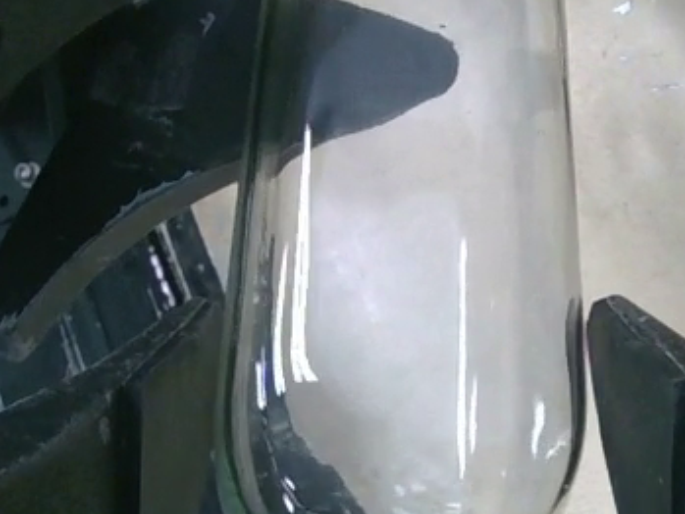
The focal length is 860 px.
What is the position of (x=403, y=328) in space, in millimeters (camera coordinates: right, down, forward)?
(10, 11, 138)

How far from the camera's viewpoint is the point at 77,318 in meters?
0.446

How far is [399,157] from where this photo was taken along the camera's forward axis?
0.483 ft

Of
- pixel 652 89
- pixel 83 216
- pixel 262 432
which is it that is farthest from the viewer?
pixel 652 89

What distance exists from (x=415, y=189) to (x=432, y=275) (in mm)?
16

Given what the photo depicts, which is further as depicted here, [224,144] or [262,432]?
[224,144]

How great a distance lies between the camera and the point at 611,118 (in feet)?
1.167

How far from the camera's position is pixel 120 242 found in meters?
0.181

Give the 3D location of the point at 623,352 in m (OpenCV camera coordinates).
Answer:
(0.041, 0.014, 0.122)

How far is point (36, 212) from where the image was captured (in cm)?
17.3

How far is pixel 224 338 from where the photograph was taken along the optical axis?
0.144 meters

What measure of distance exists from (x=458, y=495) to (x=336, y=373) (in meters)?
0.027

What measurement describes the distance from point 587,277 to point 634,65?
93 millimetres

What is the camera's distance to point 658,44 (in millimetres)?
351

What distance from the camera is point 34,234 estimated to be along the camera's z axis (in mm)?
172

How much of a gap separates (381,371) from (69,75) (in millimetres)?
98

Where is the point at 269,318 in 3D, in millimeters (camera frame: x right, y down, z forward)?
(-11, 10, 140)

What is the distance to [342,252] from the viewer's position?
14.2cm

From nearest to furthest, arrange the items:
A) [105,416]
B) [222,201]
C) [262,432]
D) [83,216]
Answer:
[105,416], [262,432], [83,216], [222,201]

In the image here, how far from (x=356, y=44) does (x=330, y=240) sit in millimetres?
38

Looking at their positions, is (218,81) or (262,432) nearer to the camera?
(262,432)

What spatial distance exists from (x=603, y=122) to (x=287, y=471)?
0.271m

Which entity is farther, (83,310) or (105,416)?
(83,310)
